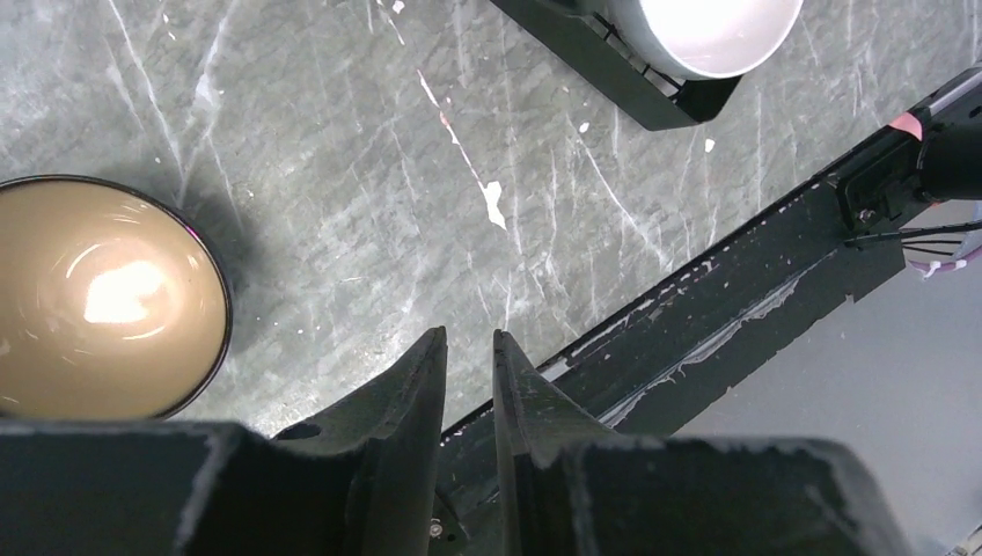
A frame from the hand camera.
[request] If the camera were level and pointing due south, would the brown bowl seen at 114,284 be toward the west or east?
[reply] East.
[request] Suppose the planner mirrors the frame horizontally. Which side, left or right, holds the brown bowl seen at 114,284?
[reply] Right.
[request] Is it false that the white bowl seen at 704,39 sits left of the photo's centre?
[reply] Yes.
